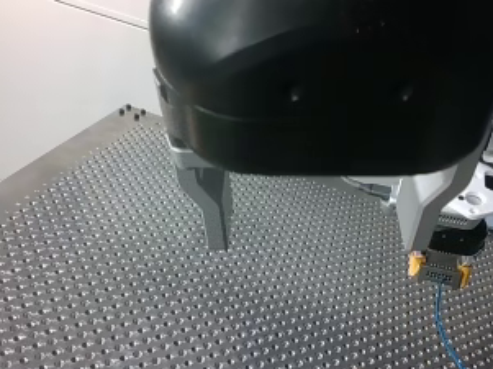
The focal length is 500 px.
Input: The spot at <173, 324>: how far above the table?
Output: about 0 centimetres
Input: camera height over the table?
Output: about 41 centimetres
